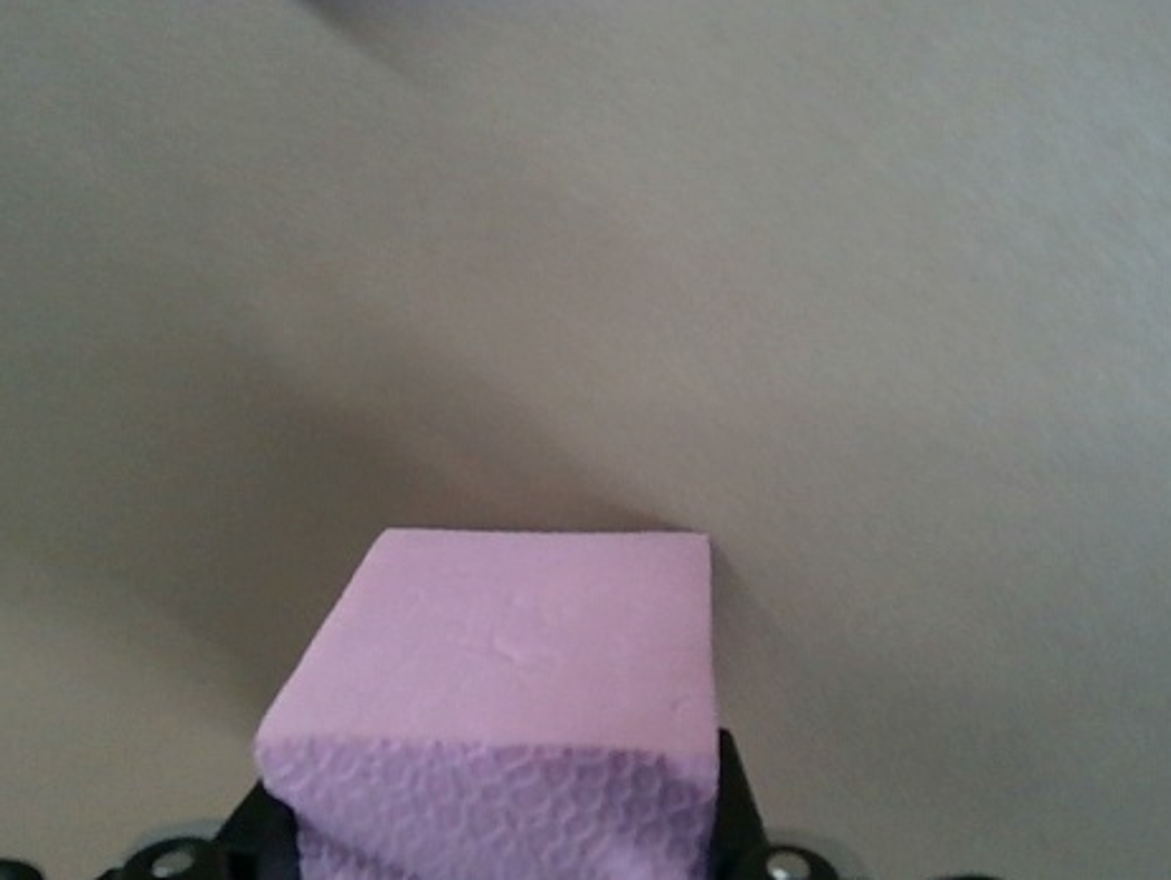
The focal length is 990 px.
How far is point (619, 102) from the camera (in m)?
0.152
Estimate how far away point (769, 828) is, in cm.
18.9
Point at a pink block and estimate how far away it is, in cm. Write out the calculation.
Pixel: (485, 741)
Edges: (264, 781), (716, 781)
Span in the image = 716 - 264 = 452 px
Real span ~ 5.6 cm
Distance = focal length * real span / span in the image = 990 * 5.6 / 452 = 12.3 cm
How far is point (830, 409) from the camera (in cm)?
16.2
